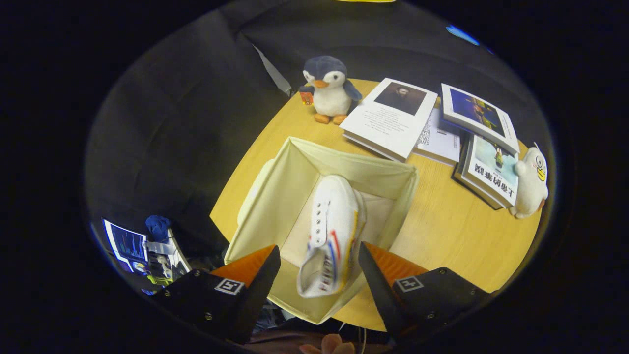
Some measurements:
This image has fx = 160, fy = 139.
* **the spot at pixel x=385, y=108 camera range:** 13.3 inches
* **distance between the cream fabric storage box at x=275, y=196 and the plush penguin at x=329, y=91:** 12.4 inches
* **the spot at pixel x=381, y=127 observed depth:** 12.6 inches
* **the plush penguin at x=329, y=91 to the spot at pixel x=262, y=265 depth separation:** 9.4 inches
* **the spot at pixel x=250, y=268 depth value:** 3.7 inches
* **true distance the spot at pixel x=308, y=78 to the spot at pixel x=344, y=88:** 3.7 inches
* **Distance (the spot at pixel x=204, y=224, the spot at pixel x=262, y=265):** 43.6 inches
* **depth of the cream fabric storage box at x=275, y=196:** 10.5 inches
